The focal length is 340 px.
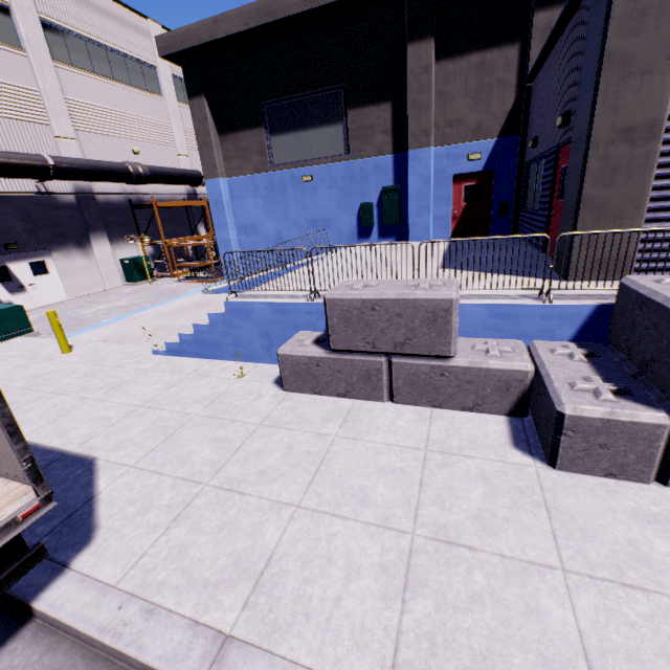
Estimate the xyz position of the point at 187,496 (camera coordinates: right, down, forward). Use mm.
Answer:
(-1744, 1918, 3973)

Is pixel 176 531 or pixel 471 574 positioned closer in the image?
pixel 471 574

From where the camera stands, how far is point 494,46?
11.5 meters

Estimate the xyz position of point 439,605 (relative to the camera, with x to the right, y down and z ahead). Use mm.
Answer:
(833, 2163, 2678)

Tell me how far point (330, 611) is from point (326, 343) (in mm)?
3790

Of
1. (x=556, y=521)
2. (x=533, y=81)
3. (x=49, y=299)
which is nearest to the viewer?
(x=556, y=521)

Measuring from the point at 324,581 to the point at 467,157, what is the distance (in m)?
14.3

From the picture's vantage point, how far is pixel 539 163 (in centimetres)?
1031

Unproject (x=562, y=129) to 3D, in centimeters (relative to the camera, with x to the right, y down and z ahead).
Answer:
(512, -463, 754)

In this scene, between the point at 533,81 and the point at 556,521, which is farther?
the point at 533,81

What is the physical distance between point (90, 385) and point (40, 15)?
20.0 metres

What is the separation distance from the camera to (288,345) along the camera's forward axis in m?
5.94

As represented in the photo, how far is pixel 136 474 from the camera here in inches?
173

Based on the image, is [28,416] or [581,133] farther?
[28,416]

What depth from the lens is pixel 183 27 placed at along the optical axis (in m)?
14.0

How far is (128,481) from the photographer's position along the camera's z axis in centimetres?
430

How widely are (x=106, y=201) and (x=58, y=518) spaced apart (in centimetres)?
2023

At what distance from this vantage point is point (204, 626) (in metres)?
2.66

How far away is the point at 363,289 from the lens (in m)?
5.14

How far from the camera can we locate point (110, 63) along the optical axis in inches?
741

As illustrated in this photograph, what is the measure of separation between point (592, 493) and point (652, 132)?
544cm

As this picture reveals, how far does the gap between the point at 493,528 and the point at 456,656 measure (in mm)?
1188

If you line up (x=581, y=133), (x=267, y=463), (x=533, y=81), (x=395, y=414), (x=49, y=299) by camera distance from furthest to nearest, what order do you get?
(x=49, y=299) → (x=533, y=81) → (x=581, y=133) → (x=395, y=414) → (x=267, y=463)
